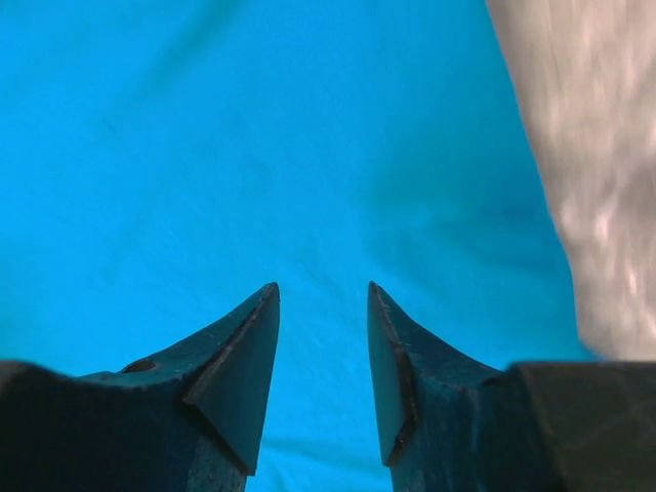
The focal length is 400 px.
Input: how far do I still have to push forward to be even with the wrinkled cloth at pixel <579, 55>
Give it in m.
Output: 0.087 m.
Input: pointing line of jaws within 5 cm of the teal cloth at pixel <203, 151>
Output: No.
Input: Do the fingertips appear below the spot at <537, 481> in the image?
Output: No.
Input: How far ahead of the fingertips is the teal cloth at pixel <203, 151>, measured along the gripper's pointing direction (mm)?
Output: 107 mm.
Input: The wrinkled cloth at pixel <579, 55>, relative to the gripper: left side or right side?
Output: Right.
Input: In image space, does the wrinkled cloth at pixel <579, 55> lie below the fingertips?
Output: No.
